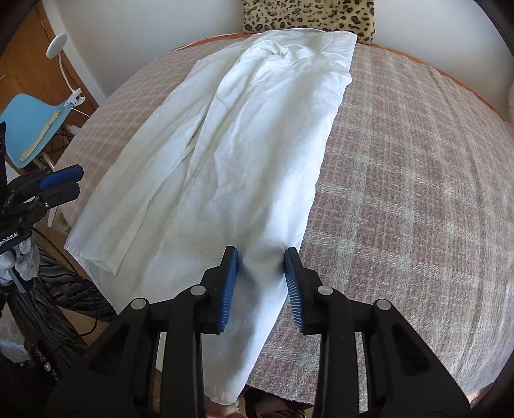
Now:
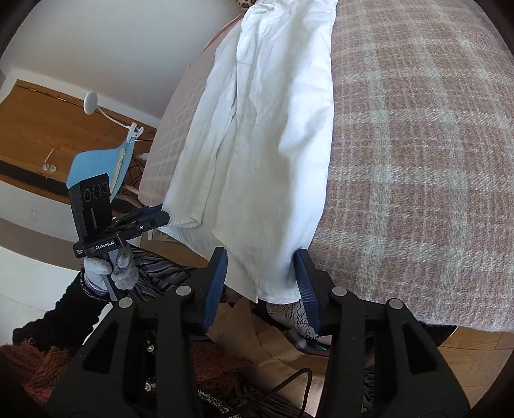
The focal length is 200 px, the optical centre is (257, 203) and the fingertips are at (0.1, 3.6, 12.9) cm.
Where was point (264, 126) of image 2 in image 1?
[222, 209]
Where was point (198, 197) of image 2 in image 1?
[117, 246]
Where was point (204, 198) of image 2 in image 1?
[124, 249]
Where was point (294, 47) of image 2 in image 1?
[291, 123]
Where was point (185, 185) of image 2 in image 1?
[102, 216]
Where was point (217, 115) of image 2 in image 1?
[167, 151]
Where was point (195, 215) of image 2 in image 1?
[110, 264]
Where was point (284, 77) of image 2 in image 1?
[265, 158]
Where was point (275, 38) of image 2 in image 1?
[270, 93]
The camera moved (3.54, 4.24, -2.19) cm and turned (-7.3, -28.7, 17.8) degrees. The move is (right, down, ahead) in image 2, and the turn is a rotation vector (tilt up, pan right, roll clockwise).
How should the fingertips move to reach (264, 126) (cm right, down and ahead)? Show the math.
Same point in image 1: (222, 209)
Lens distortion: small
Corrected for the turn = (222, 209) rotated by (7.3, 28.7, -17.8) degrees = (323, 178)
Disparity in x = 323 - 264 = 59 px
Pixels from centre = 323 - 257 = 66 px
Depth = (focal length × move right - pixels from centre × move ahead) / disparity = (200 × 3.54 - 66 × (-2.19)) / 59 = (708 - (-144.54)) / 59 = 852.54 / 59 = 14.4 cm
Right of the camera ≈ 0.5 cm
Down from the camera ≈ -5.9 cm
From the fingertips = (right, down, depth) - fingertips = (0.5, -5.9, 14.4) - (0.1, 3.6, 12.9) = (0.4, -9.5, 1.5) cm
Between the fingers? no
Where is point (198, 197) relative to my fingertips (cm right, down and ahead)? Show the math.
Same point in image 1: (117, 246)
Lens distortion: too large to triangulate
Estimated depth ≈ 19.3 cm
Right of the camera ≈ -5.9 cm
Down from the camera ≈ -0.6 cm
From the fingertips = (right, down, depth) - fingertips = (-5.9, -0.6, 19.3) - (0.1, 3.6, 12.9) = (-6.0, -4.2, 6.4) cm
Between the fingers? no
